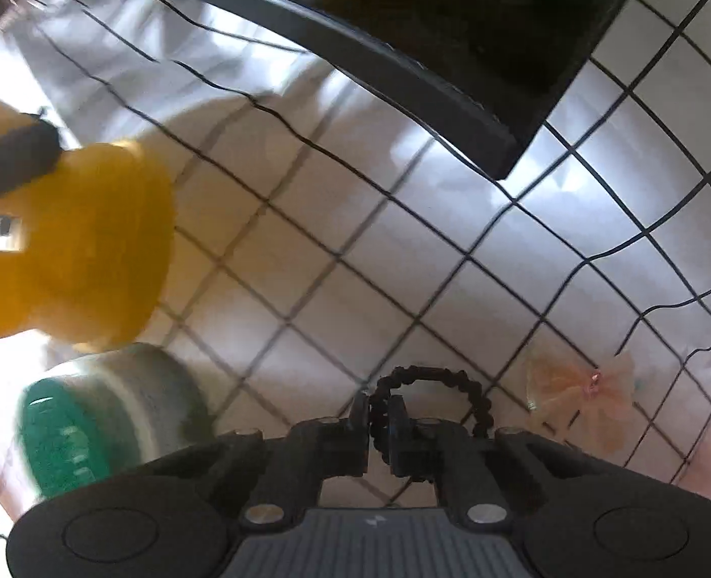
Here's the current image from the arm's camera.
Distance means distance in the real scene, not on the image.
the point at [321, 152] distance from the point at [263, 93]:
2 in.
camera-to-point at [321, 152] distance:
7 in.
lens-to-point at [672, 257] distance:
6 in.
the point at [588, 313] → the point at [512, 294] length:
2 in.
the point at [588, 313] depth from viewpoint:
7 in.
